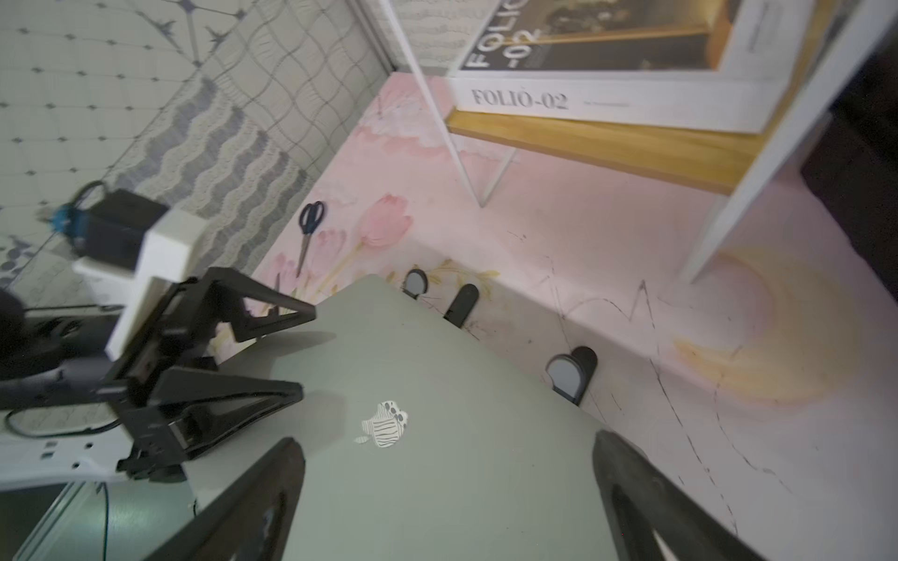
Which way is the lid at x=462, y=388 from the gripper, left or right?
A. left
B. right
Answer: B
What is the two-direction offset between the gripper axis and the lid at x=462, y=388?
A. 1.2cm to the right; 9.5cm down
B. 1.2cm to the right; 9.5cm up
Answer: A
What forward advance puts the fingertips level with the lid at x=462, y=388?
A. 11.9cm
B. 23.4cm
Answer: A
